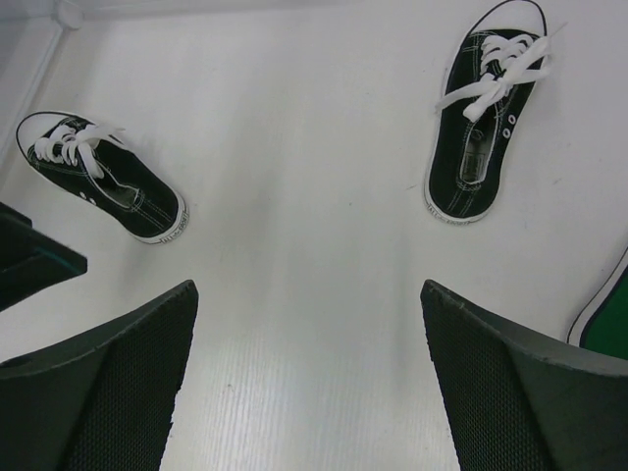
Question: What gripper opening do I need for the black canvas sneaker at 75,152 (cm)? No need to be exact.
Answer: 7 centimeters

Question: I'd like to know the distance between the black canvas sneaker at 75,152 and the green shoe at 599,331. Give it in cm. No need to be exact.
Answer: 48 centimeters

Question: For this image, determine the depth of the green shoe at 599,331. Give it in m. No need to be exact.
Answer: 0.28 meters

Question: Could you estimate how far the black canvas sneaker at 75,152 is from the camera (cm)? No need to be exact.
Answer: 37 centimeters

